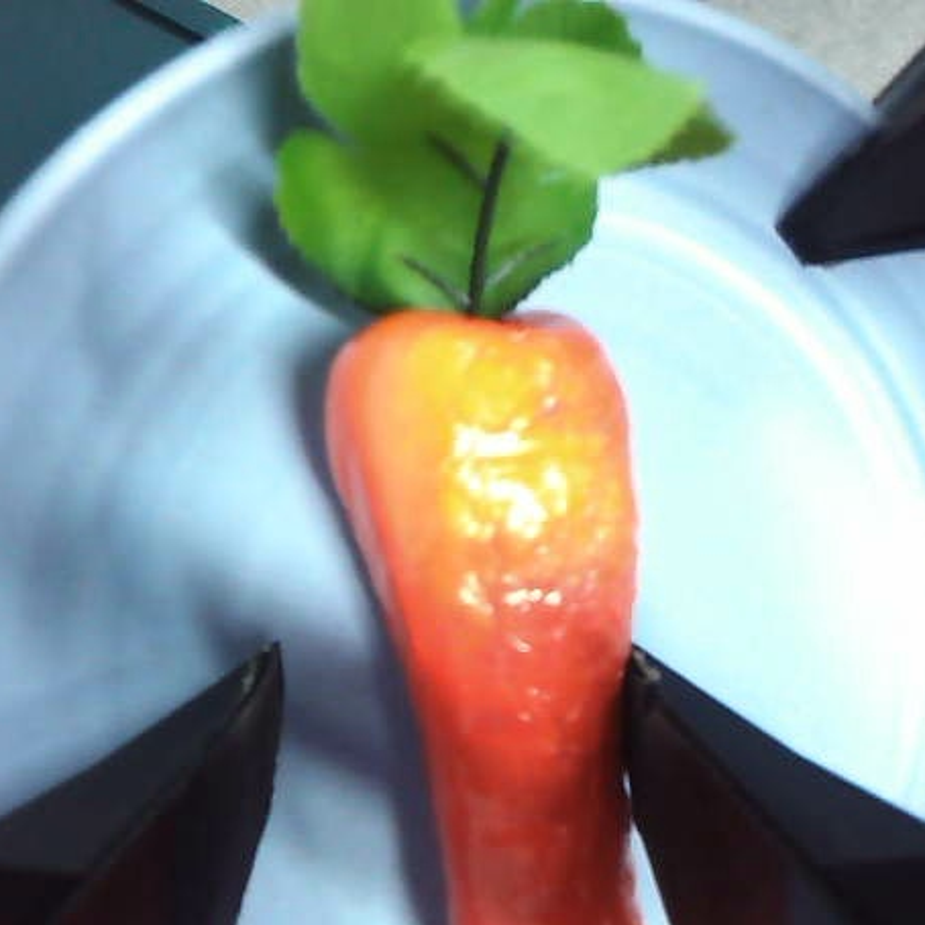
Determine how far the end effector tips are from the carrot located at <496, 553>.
~1.0 in

